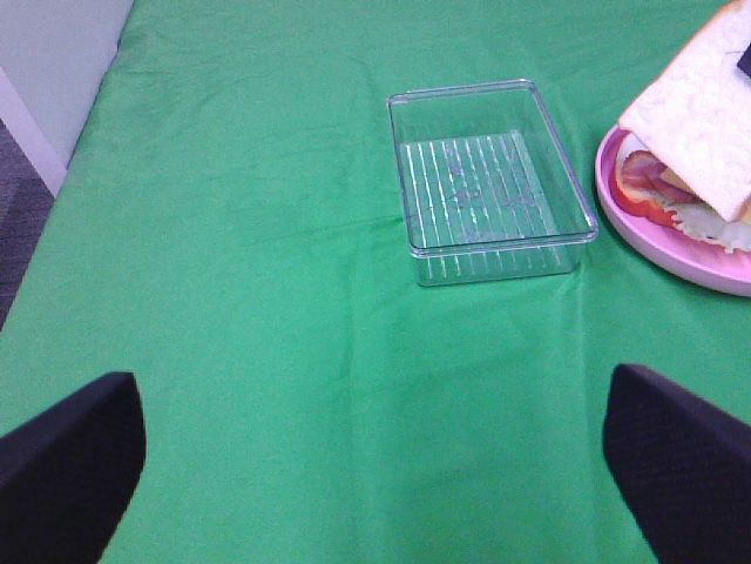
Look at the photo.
Operator: Fingertips: closer than 700 mm to the sandwich at column 684, row 153?
Robot: yep
Operator: Along the gripper's pointing direction, how far is the fingertip plane from the plate at column 699, row 263? Tell me briefly.
Robot: About 294 mm along the axis.
Operator: Horizontal alignment with the plate at column 699, row 263 requires moving which way, left or right? Tell me briefly.
Robot: I'd say right.
